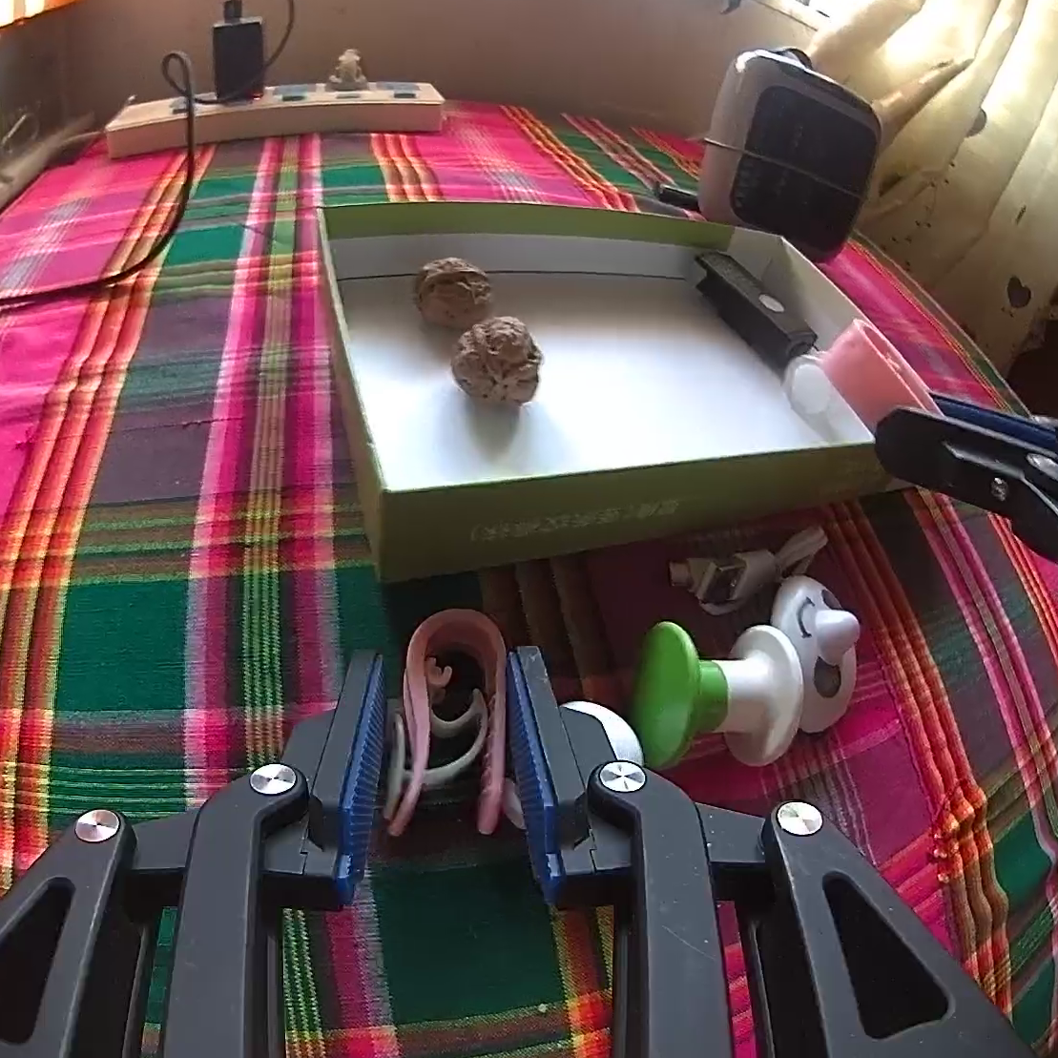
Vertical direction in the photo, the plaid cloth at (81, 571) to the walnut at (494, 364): up.
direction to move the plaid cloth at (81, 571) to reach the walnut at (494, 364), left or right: right
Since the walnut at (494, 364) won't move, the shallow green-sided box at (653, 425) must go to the left in the image to meet it.
